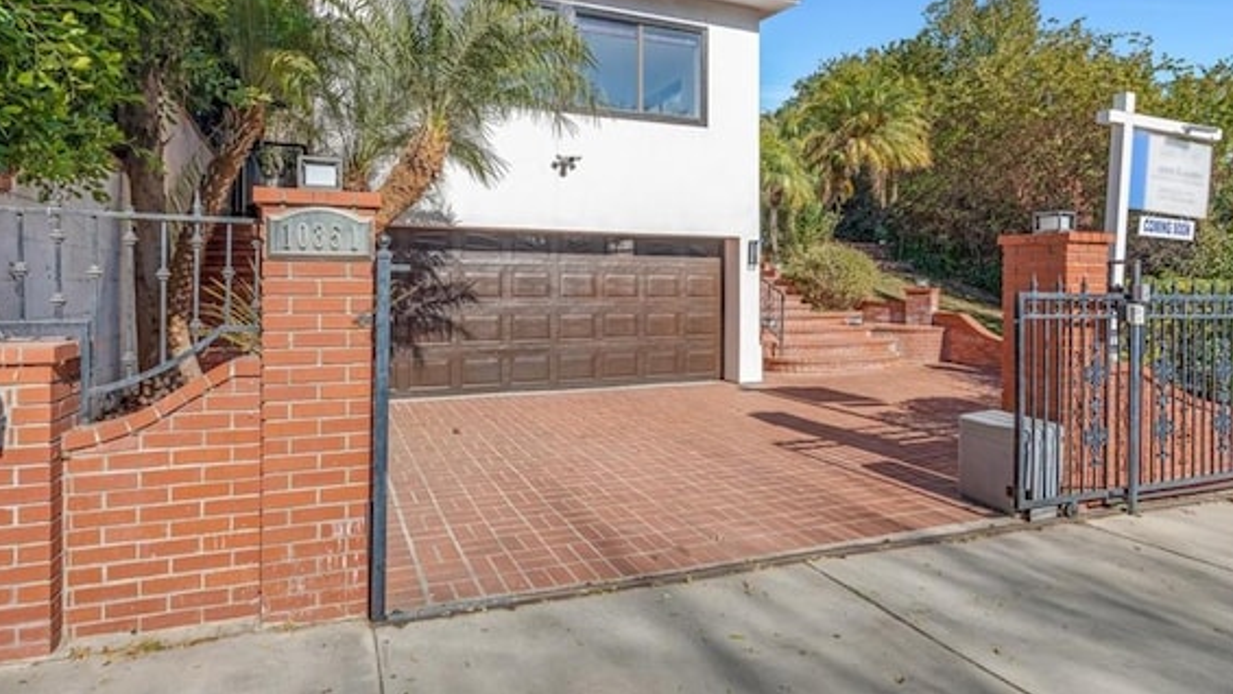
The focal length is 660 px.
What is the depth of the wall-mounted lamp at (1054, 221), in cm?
521.9
